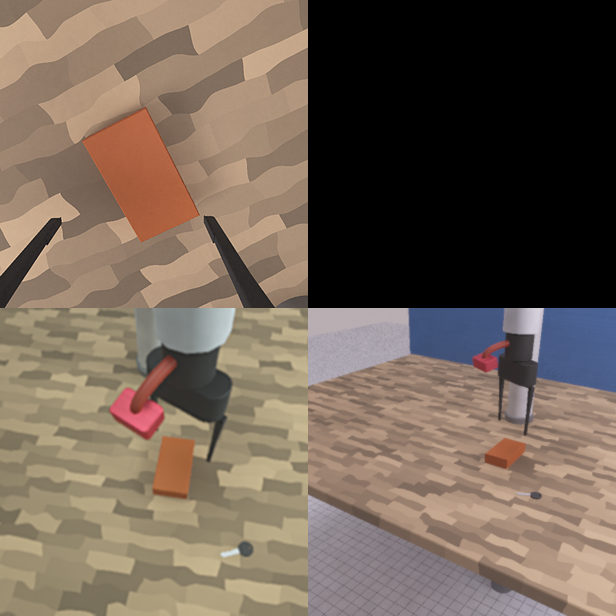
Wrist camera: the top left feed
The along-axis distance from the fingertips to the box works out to 6 cm.
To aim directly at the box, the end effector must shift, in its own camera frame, up.
